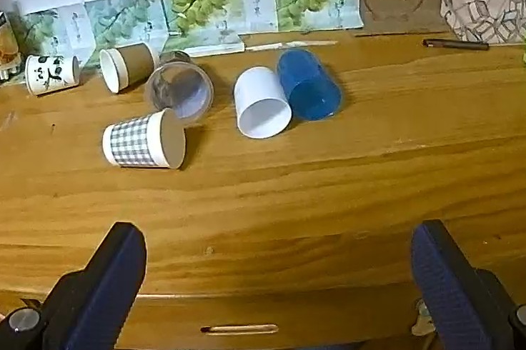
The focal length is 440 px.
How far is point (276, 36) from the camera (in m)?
0.778
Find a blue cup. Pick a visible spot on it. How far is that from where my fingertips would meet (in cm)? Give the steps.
Where the fingertips would meet: pixel (283, 232), depth ≈ 12.9 cm
Blue cup: pixel (310, 91), depth ≈ 55.0 cm
Ahead = object depth − fingertip depth = 55.0 − 12.9 = 42.1 cm
Right of the fingertips ≈ 3.7 cm
Down from the fingertips ≈ -6.1 cm
Total distance = √(ahead² + right² + down²) = √(42.1² + 3.7² + (-6.1)²) = 42.7 cm
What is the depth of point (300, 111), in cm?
56.5
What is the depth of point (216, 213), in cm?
46.1
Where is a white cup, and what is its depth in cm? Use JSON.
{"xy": [259, 98], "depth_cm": 52.5}
